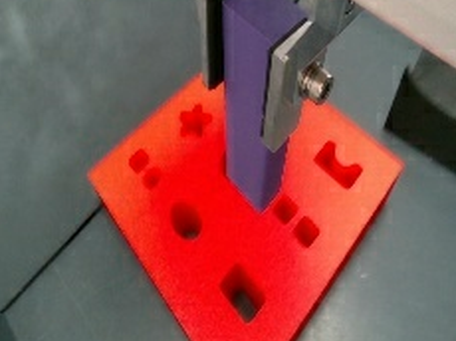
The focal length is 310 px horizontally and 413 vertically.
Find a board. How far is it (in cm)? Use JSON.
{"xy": [159, 254], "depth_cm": 28.0}
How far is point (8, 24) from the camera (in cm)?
31.7
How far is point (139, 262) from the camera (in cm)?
33.1
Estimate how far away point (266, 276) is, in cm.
26.3
